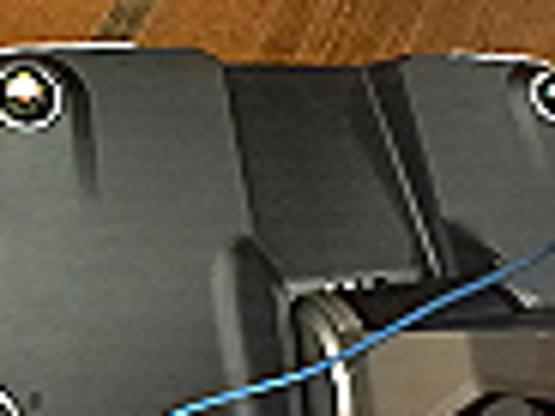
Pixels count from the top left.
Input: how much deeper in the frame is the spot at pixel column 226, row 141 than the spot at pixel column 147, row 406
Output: 9 cm
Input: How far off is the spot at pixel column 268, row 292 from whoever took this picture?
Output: 42 cm
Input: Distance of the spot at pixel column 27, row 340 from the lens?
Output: 38 cm
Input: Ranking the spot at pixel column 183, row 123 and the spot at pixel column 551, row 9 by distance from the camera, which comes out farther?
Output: the spot at pixel column 551, row 9
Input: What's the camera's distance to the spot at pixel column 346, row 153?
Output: 54 cm
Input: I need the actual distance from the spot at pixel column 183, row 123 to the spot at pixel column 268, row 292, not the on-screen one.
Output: 16 cm
